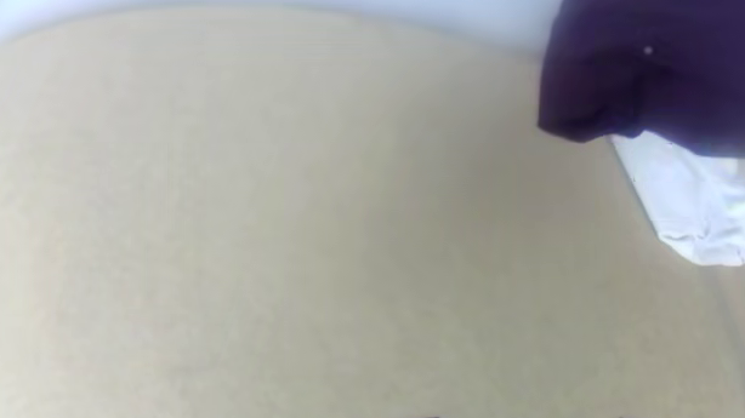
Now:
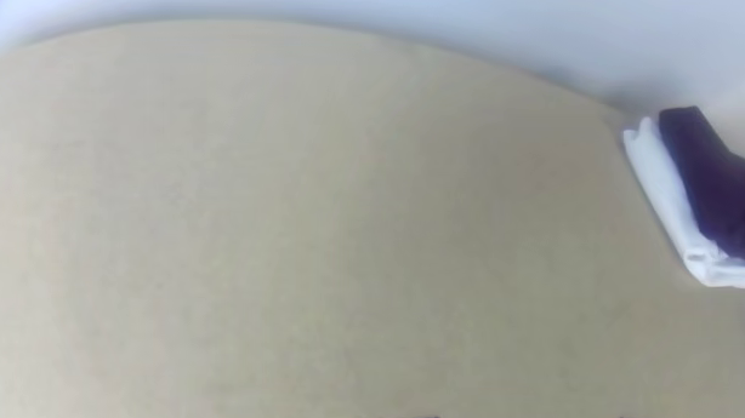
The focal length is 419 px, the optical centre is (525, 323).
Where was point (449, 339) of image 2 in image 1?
[428, 328]
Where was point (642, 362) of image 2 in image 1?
[630, 347]
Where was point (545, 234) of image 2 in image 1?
[527, 219]
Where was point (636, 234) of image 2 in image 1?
[622, 217]
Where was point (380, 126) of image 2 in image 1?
[357, 115]
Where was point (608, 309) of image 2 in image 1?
[594, 294]
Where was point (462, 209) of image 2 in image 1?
[441, 195]
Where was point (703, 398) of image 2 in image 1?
[694, 382]
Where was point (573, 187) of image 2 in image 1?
[556, 170]
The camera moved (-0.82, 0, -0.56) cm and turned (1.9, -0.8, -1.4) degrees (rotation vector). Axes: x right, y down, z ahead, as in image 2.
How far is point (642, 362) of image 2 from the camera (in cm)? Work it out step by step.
Match in image 1: (630, 347)
Lens distortion: small
Without the rotation = (630, 347) rotated by (-1.9, 0.8, 1.4) degrees = (636, 364)
Shift in x = 636 - 642 = -6 px, too small to triangulate
Estimated depth: about 36.1 cm
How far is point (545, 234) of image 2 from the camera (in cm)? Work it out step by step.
Match in image 1: (527, 219)
Lens distortion: small
Without the rotation = (527, 219) rotated by (-1.9, 0.8, 1.4) degrees = (535, 234)
Shift in x = 535 - 545 = -10 px
Pixels from centre = 535 - 525 = 10 px
Depth = (focal length * move right - pixels from centre * move ahead) / shift = (419 * (-0.82) - 10 * (-0.56)) / (-10) = (-343.58 - (-5.6)) / (-10) = -337.98 / (-10) = 33.8 cm
